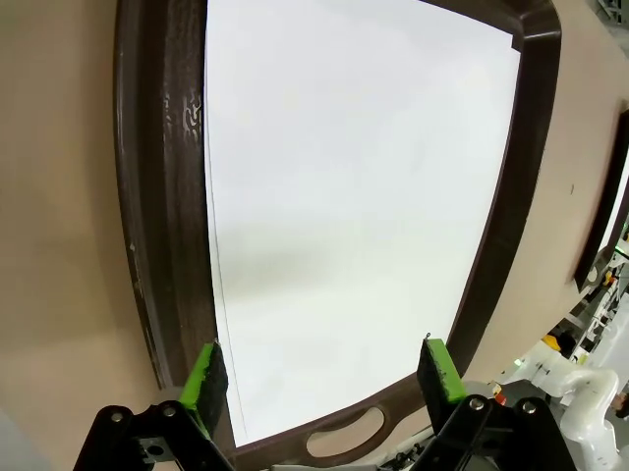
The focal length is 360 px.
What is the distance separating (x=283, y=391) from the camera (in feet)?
0.76

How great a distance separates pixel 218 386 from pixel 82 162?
0.338ft

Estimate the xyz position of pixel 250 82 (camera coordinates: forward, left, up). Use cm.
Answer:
(13.6, 2.6, 6.5)

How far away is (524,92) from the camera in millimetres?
227

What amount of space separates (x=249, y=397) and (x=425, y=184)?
7.11 inches

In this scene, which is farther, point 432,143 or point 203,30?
point 432,143

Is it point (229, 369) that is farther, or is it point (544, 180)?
point (544, 180)

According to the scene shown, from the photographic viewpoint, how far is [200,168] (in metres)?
0.14

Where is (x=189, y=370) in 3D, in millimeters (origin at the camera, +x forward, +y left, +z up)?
(179, 68, -73)

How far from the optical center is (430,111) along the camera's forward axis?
0.19 metres

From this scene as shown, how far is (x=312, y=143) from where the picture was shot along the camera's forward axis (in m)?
0.16

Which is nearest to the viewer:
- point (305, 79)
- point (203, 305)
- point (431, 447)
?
point (431, 447)

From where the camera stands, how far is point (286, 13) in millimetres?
129

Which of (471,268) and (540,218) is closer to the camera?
(471,268)

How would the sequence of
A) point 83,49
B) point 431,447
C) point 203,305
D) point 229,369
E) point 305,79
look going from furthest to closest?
point 229,369 > point 203,305 > point 305,79 > point 83,49 > point 431,447

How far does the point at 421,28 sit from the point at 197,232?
158mm

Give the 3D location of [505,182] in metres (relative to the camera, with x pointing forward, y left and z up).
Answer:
(0.260, -0.159, 0.047)

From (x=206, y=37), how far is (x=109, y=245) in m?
0.10

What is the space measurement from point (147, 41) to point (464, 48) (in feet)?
0.59

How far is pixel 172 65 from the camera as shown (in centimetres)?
11.8

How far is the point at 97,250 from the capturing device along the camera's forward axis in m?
0.14

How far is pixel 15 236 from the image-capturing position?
11.3 centimetres
